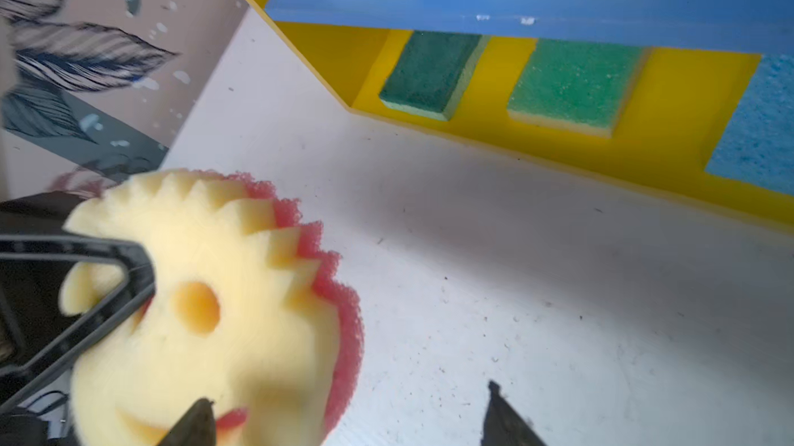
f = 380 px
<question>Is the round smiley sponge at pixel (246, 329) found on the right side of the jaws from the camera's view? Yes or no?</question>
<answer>no</answer>
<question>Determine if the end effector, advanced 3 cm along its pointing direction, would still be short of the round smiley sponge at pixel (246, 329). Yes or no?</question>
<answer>no</answer>
